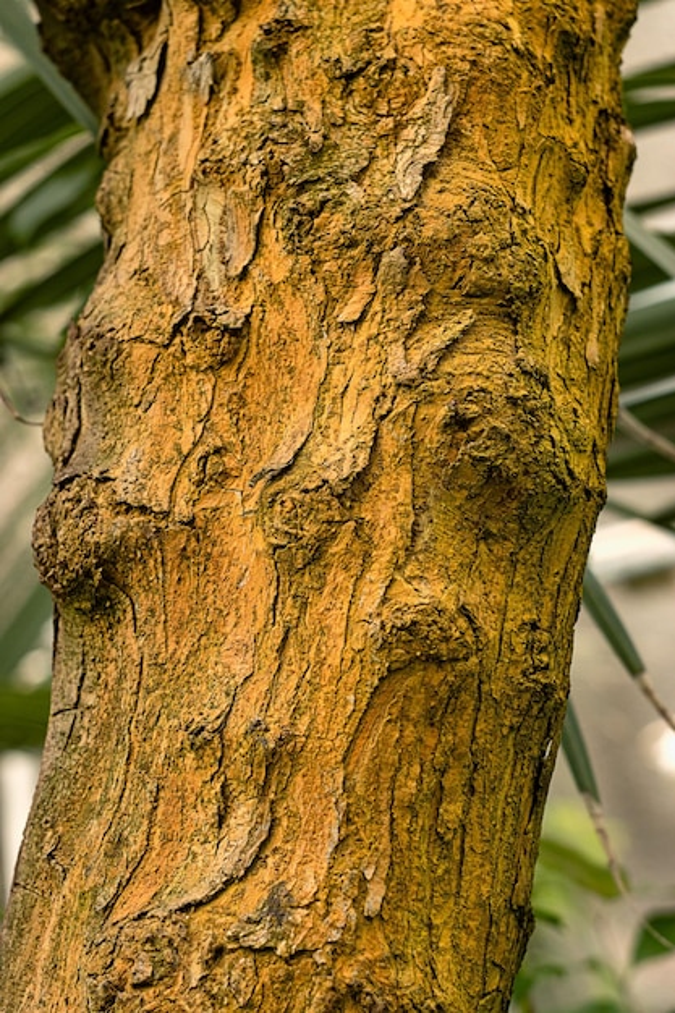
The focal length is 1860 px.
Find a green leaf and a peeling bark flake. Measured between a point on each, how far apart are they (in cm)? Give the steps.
Green leaf: at (611, 623), depth ~ 107.0 cm
Peeling bark flake: at (424, 135), depth ~ 75.4 cm
Difference in the image plane ~ 24.9 cm
Depth difference = 107.0 - 75.4 = 31.6 cm
Distance = sqrt(difference in the image plane**2 + depth difference**2) = sqrt(24.9**2 + 31.6**2) = 40.2 cm
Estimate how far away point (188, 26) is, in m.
0.82
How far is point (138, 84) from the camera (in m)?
0.82
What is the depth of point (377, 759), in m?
0.69
